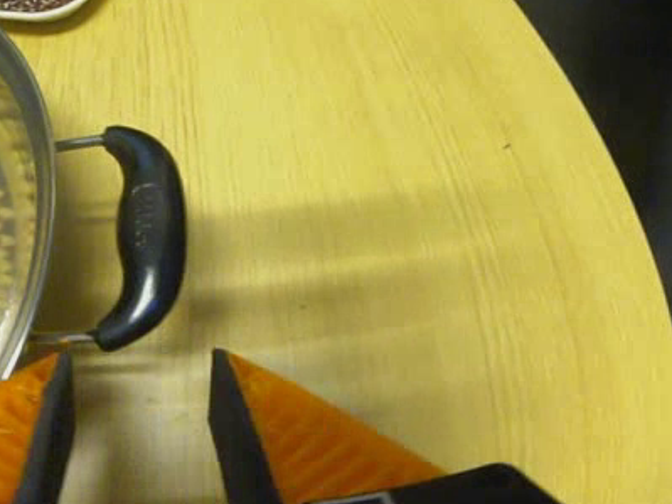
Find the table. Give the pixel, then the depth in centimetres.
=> (x=405, y=194), 24.7 cm
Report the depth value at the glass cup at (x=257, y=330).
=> There isn't a glass cup in this view.
